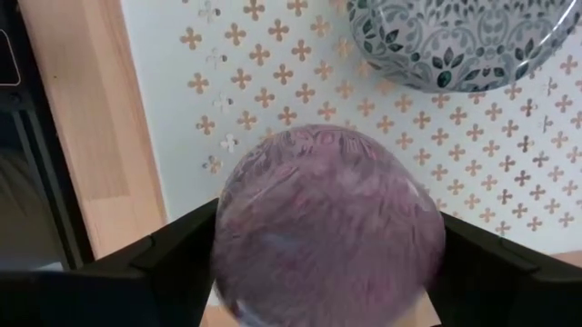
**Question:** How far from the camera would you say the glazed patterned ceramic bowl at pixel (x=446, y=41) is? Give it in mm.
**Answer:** I'd estimate 77 mm.

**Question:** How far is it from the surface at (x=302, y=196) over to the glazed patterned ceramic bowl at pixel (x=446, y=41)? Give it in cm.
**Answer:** Around 5.6 cm, point to point.

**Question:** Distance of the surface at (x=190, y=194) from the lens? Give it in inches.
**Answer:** About 4.7 in from the camera.

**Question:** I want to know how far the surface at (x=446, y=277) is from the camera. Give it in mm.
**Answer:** It's about 81 mm away.

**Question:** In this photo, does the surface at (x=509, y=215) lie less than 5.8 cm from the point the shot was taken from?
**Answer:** No

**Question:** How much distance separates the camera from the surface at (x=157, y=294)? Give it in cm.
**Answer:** 6.1 cm from the camera.

